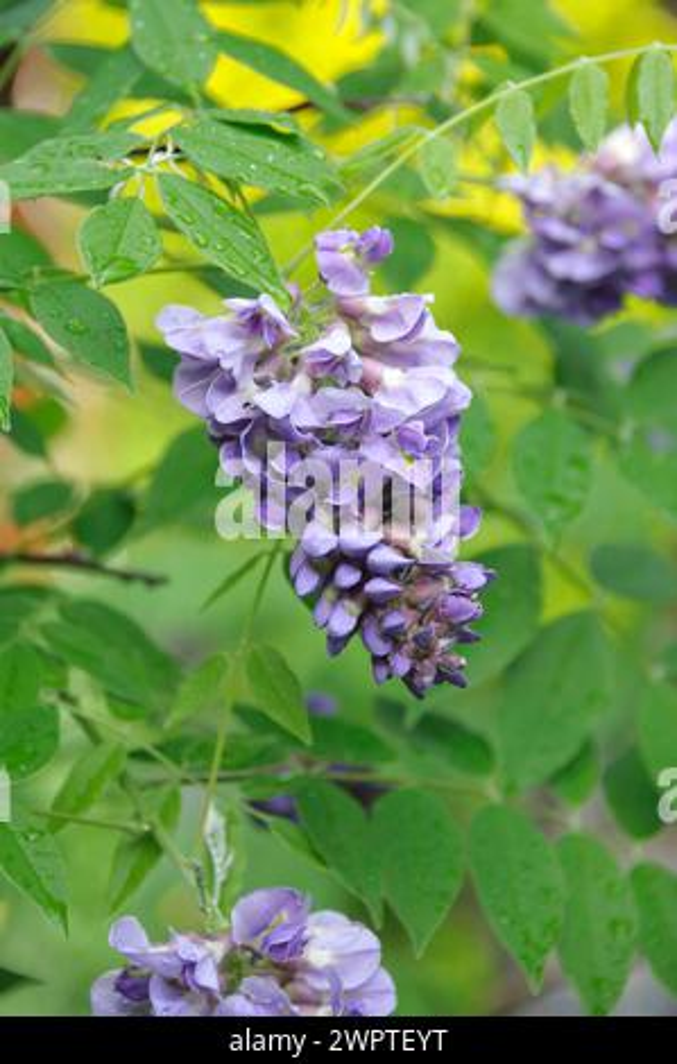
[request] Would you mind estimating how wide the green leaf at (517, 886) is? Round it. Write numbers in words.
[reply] two centimetres
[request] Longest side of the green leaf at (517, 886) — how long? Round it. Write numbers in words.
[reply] four centimetres
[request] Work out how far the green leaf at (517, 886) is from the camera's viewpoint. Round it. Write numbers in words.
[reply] sixty-one centimetres
